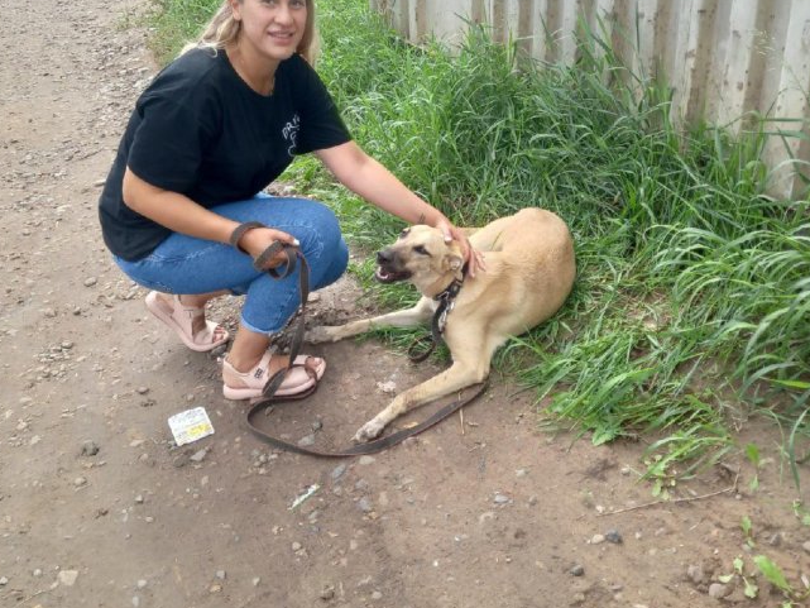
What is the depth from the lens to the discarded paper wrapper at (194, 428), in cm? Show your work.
Edge pixels: (171, 433), (210, 418)
Real size parallel to the image plane ≈ 15.2 cm
Size in pixels = √((210 − 171)² + (433 − 418)²) = 42 px
Focal length ≈ 810 px
Depth = focal length × real size ÷ size in pixels = 810 × 15.2 ÷ 42 = 293.1 cm
